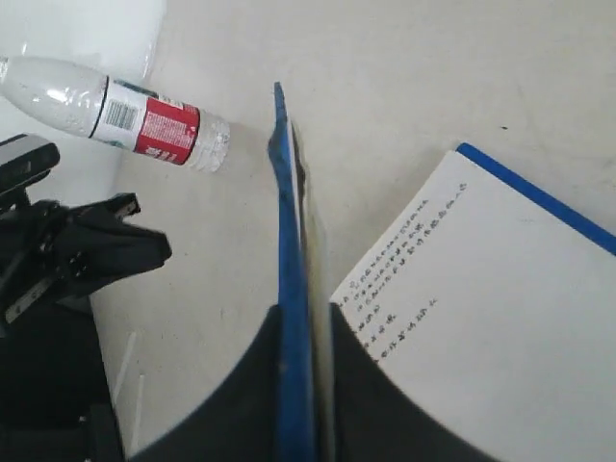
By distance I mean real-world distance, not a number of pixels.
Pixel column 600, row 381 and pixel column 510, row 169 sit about 9.3 cm from each other.
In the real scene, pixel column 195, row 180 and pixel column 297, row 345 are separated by 48.2 cm, point to point.
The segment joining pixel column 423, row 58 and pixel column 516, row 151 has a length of 9.6 cm.
